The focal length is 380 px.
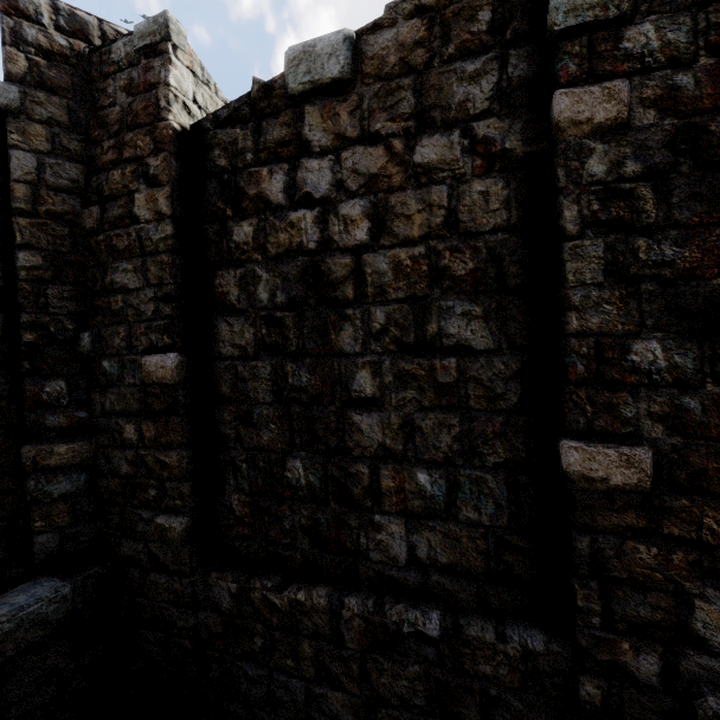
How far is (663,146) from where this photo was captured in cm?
241

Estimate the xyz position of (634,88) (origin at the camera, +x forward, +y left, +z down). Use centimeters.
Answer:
(245, -173, -172)

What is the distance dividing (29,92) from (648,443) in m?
6.34

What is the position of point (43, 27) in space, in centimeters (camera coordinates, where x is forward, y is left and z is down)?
(390, 331, -346)

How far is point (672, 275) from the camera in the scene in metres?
2.41

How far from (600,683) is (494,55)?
4.67 meters

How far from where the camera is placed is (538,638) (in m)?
2.86

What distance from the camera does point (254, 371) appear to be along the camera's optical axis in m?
3.81

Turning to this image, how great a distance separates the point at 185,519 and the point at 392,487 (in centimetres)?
215

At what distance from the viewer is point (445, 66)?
3.15m

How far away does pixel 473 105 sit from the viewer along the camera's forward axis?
3086 mm

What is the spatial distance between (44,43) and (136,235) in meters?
2.24

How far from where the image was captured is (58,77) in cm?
398

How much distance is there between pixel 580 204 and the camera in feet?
8.38

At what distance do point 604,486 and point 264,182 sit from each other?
3797 mm

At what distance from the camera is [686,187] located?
93.7 inches

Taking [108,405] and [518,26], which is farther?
[108,405]

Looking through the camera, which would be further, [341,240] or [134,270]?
[134,270]

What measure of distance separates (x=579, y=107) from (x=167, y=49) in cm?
388

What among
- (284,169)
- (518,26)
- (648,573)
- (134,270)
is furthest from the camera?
(134,270)

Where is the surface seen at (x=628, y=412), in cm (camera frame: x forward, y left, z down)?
(250, -174, 34)

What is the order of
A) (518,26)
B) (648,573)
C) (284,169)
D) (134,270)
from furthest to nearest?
(134,270), (284,169), (518,26), (648,573)

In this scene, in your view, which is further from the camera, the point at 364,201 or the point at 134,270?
the point at 134,270
